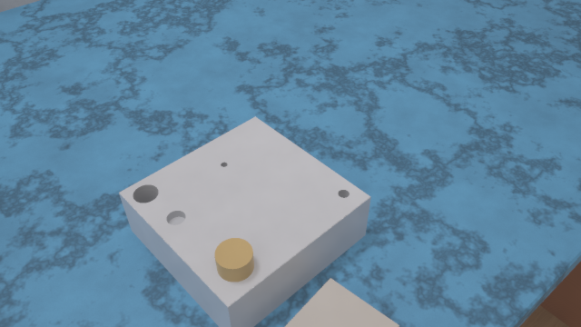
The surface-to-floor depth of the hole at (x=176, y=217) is 7 millimetres.
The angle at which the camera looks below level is 43 degrees.
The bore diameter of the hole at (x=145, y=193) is 21 millimetres.
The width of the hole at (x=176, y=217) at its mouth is 15 millimetres.
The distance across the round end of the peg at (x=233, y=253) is 27 millimetres.
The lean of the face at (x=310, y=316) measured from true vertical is 90 degrees.
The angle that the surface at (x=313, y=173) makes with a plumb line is 90 degrees.
